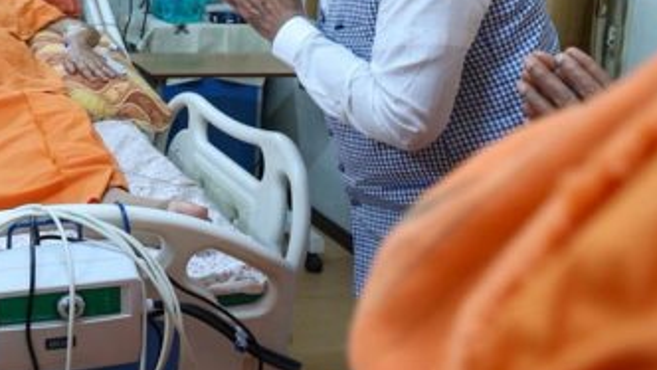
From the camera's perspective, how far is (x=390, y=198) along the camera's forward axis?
2104 mm

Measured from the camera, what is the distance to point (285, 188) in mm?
2474

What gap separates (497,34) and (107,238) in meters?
0.74

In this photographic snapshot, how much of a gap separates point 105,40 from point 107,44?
0.02m

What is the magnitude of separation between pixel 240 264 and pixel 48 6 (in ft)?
6.43

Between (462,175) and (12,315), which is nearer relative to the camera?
(462,175)

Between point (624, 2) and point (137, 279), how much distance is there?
1.80 meters

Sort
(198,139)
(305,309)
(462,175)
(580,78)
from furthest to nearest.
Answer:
(305,309), (198,139), (580,78), (462,175)

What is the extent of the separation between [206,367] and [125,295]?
1.08 ft

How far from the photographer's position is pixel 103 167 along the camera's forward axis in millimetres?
2679

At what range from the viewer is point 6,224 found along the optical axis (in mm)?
1743

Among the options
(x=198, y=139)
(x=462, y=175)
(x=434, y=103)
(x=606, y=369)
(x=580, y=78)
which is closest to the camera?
(x=606, y=369)

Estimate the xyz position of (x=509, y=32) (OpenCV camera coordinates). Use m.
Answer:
(0.30, -0.26, 1.94)

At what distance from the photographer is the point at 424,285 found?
410 mm

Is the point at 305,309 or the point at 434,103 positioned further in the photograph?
the point at 305,309

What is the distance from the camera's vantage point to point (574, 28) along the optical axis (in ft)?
10.0

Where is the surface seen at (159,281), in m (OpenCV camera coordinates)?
(-0.27, 0.16, 1.76)

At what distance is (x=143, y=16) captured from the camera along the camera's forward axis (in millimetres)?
4880

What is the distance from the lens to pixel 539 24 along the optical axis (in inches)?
77.5

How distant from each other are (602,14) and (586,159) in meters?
2.81

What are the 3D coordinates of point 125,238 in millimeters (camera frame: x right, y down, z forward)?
(-331, 88, 1800)

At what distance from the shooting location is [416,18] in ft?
5.99

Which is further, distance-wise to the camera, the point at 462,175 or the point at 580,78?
the point at 580,78
